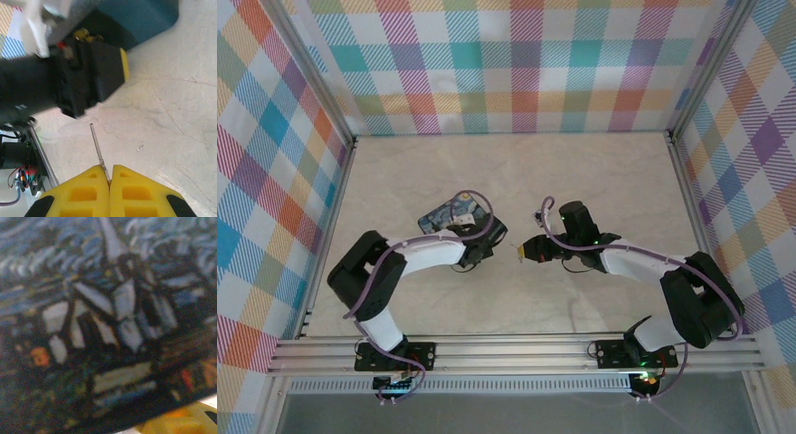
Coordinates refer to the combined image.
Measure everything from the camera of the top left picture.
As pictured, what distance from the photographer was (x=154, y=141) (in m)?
0.192

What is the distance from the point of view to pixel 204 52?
16.7cm

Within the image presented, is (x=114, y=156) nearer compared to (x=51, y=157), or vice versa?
(x=114, y=156)

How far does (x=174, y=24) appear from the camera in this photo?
196 mm

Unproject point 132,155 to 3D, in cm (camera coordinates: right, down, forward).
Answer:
(2.8, 5.6, 21.1)

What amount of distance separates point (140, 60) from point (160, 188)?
18.3 centimetres

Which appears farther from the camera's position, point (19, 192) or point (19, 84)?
point (19, 192)

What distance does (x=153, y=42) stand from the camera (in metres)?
0.213

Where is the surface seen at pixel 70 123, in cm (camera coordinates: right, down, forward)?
(-6.9, 2.9, 32.6)

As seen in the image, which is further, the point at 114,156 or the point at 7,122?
the point at 114,156

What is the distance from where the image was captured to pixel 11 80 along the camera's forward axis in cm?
13.0

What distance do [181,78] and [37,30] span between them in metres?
0.141

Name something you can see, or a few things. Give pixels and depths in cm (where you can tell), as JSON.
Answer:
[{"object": "key", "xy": [97, 145]}, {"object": "large dark blue box", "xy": [144, 18], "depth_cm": 16.7}]

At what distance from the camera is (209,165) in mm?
149

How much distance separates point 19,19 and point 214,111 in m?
0.626

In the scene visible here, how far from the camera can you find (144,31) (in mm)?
184

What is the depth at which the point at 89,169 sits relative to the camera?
0.085 metres
